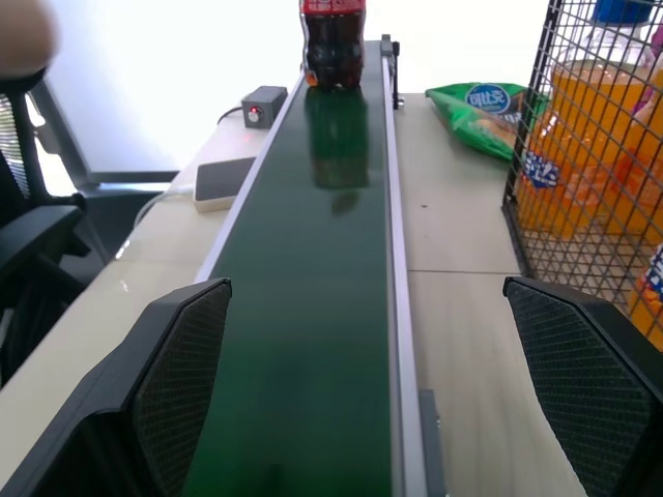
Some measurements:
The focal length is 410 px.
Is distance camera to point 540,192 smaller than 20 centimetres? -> No
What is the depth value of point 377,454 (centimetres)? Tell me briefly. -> Looking through the camera, point 377,454 is about 12.4 centimetres away.
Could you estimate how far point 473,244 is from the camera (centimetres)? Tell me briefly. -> Measured from the camera, point 473,244 is 31.0 centimetres away.
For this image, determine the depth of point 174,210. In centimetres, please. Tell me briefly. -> Point 174,210 has a depth from the camera of 38.8 centimetres.
